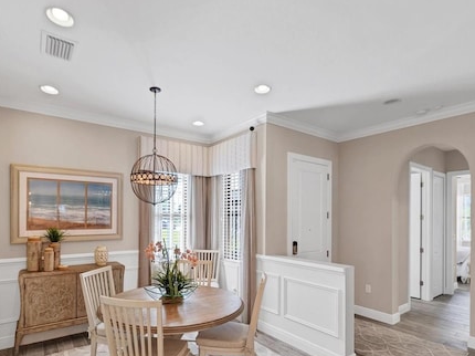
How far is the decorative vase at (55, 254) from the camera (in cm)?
343.8
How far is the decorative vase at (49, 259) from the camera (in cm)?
334.8
